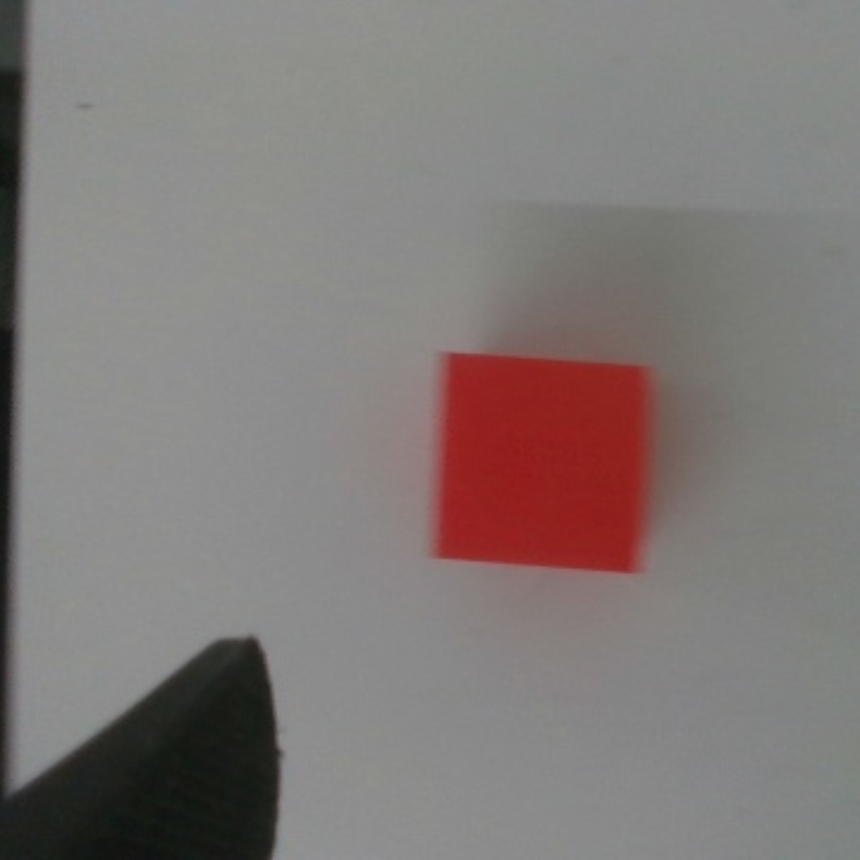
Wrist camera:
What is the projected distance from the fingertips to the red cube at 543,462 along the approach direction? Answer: About 13.5 cm, forward only.
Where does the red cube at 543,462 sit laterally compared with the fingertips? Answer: Approximately 1.1 cm to the left.
